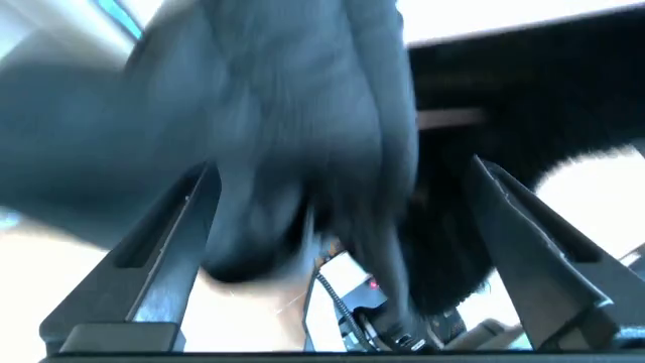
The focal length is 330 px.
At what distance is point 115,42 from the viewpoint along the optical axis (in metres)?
0.722

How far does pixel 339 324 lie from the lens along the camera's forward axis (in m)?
0.942

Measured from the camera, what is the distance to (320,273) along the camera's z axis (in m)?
0.937
